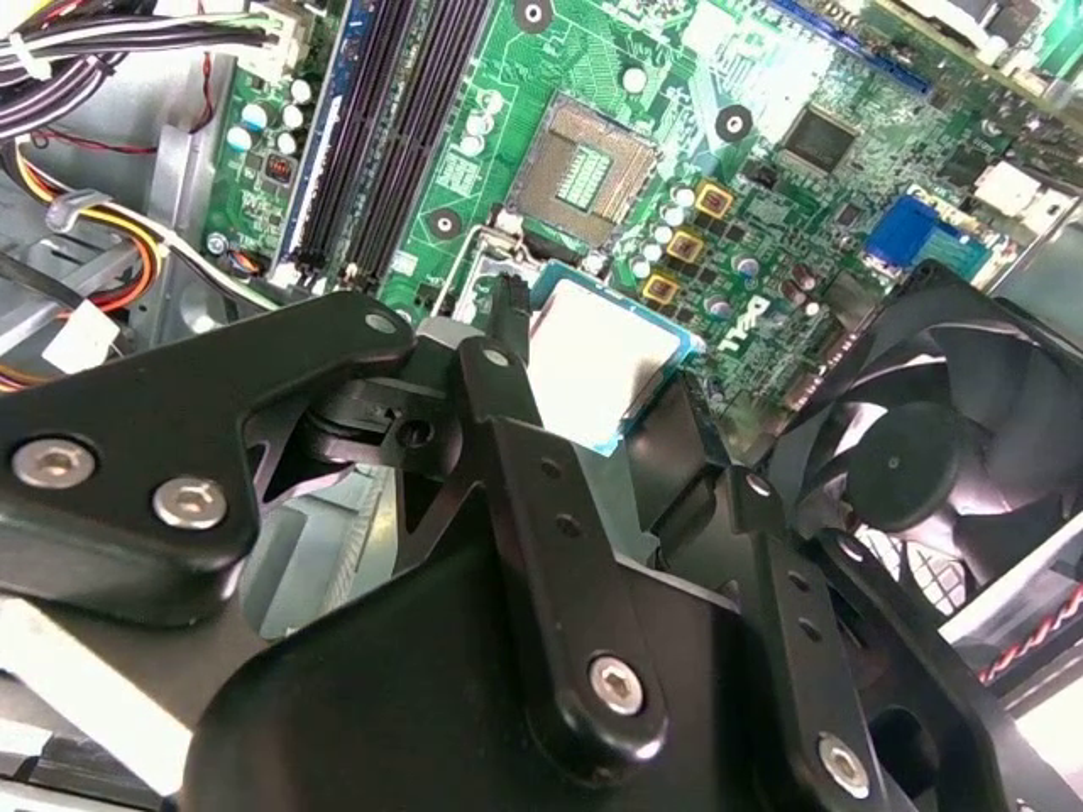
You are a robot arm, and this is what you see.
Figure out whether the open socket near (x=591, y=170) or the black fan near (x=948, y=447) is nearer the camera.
The black fan is the nearer one.
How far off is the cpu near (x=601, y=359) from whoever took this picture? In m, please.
0.149 m or so.
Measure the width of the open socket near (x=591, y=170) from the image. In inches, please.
1.6 in
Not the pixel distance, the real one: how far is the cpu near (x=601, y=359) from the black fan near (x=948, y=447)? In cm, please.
About 9.4 cm apart.
